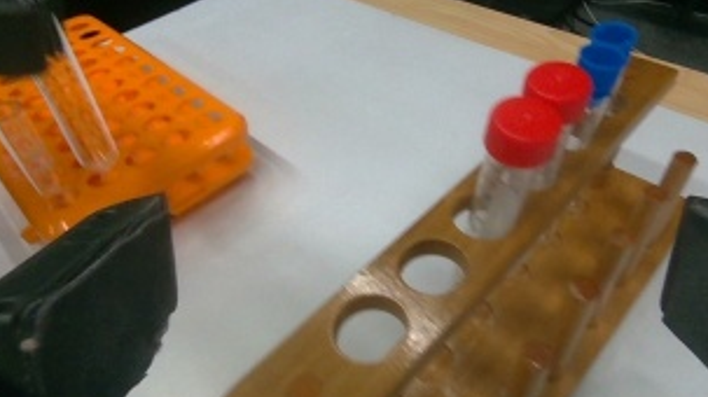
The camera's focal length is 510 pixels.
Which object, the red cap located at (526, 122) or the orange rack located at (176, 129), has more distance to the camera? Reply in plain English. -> Ranking the red cap located at (526, 122) and the orange rack located at (176, 129) by depth, the farther comes out as the orange rack.
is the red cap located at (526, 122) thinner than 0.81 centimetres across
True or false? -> false
